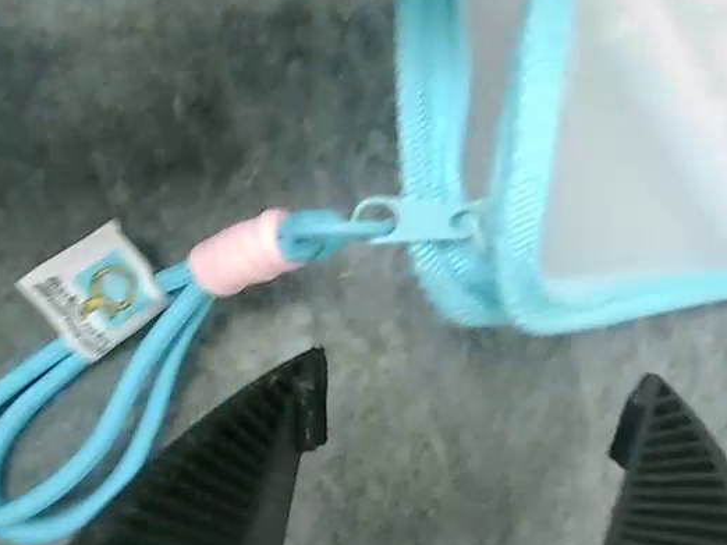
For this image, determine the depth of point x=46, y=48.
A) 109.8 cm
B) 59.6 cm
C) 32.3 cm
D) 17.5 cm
D
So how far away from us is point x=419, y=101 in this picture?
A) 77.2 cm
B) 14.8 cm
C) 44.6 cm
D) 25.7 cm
B
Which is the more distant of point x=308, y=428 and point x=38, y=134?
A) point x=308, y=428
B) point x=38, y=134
B
